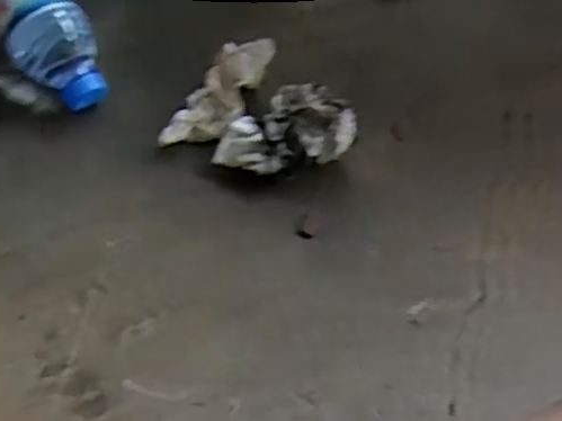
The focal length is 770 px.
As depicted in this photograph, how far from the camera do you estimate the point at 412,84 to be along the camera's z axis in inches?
24.31

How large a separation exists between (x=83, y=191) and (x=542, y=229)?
0.334m

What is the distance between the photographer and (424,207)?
572 mm

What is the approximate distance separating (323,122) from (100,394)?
0.246 metres

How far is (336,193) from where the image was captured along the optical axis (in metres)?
0.575

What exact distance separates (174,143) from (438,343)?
23.9 centimetres

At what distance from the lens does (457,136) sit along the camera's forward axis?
0.599 m

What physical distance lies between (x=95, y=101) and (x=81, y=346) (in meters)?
0.192

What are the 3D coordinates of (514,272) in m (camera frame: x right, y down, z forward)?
(0.165, 0.044, 0.544)

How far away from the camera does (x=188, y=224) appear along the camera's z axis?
0.548 meters

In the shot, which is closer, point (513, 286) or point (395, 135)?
point (513, 286)

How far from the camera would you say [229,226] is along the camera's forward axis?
21.57 inches

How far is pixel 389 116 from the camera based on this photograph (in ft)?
1.996

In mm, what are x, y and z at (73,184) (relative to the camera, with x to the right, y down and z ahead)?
(-151, -19, 560)

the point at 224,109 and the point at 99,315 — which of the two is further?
the point at 224,109

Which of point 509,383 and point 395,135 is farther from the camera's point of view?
point 395,135

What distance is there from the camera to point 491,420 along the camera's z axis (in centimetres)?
49.2

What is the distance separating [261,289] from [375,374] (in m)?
0.095

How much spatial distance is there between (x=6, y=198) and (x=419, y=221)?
30.0 cm

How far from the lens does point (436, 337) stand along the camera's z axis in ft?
1.715

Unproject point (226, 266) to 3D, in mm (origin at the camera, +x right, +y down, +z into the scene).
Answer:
(-37, 39, 532)
